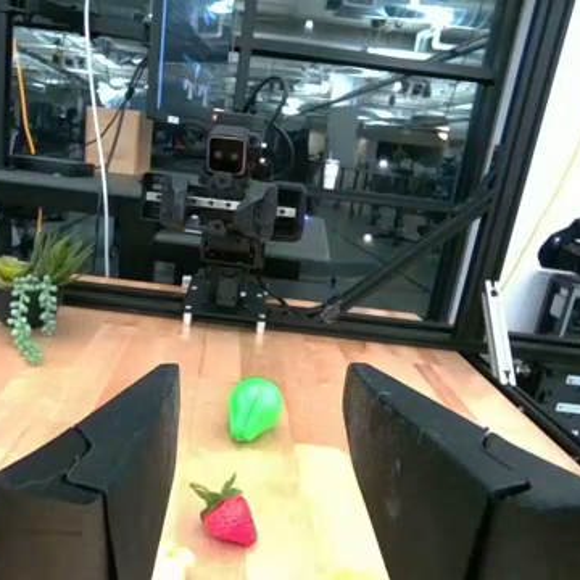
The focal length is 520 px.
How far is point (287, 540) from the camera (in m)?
0.354
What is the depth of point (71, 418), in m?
0.474
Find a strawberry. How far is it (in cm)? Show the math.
Location: (227, 517)
Edge pixels: (204, 520), (246, 505)
Apparent size = sqrt((246 - 204)**2 + (520 - 505)**2) = 45 px
Actual size ~ 3.0 cm
Depth = focal length * actual size / apparent size = 520 * 3.0 / 45 = 34.7 cm
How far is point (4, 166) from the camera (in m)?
1.136
